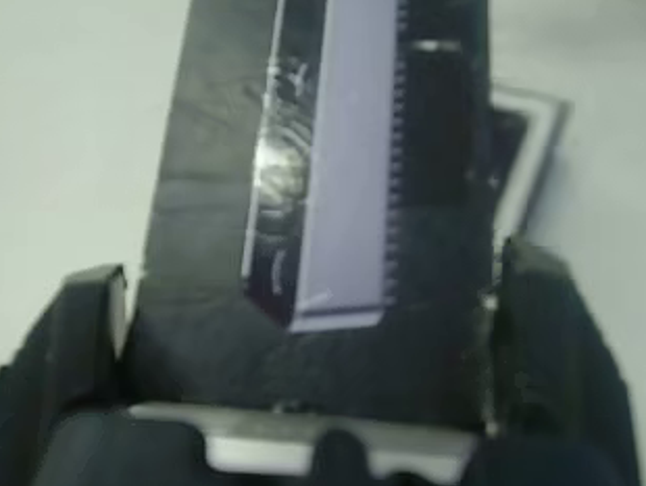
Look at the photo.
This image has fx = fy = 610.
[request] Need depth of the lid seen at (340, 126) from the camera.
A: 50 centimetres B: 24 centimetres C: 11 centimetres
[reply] C: 11 centimetres
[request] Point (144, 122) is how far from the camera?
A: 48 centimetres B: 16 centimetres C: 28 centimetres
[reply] C: 28 centimetres
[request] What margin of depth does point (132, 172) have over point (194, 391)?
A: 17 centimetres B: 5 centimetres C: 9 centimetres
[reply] A: 17 centimetres
